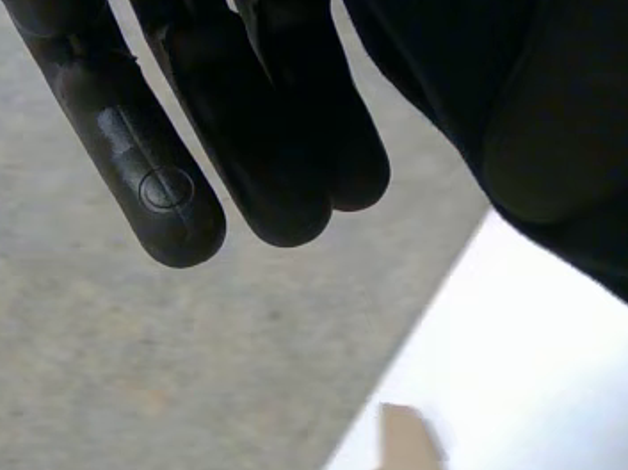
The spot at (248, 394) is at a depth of 54 cm.
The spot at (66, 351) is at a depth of 52 cm.
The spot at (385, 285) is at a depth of 56 cm.
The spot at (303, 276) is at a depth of 55 cm.
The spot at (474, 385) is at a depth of 40 cm.
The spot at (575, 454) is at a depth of 28 cm.
